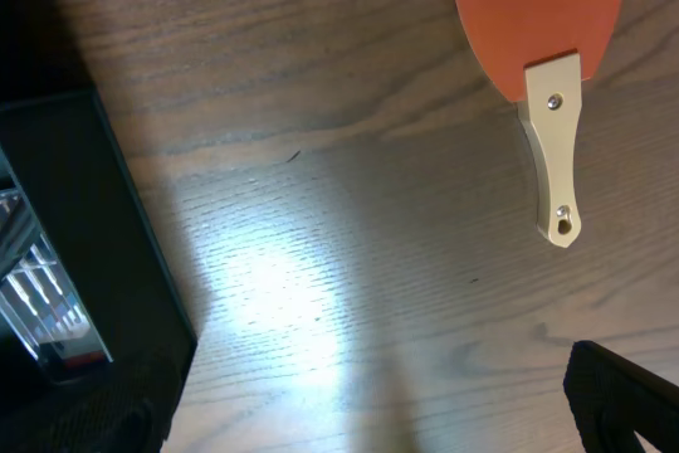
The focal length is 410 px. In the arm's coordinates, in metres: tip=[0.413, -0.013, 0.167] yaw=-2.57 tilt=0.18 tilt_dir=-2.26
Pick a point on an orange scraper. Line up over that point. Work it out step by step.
Orange scraper: at (551, 113)
Spot straight below the gripper: (322, 177)
Offset right in the image ≈ 0.137 m
Offset up in the image ≈ 0.041 m
Image right, in the arm's axes = (cos(yaw), sin(yaw)) = (cos(-2.57), sin(-2.57)) = (-0.841, -0.541)
Image up, in the arm's axes = (-sin(yaw), cos(yaw)) = (0.541, -0.841)
Move = offset right · image right + offset up · image up = 0.137 · (-0.841, -0.541) + 0.041 · (0.541, -0.841) = (-0.093, -0.109) m
New position = tip + move = (0.413, -0.013) + (-0.093, -0.109) = (0.320, -0.122) m
Distance to move = √((-0.093)² + (-0.109)²) = 0.143 m
Lined up to begin with (within 0.02 m)? 0.143 ≥ 0.02, so no
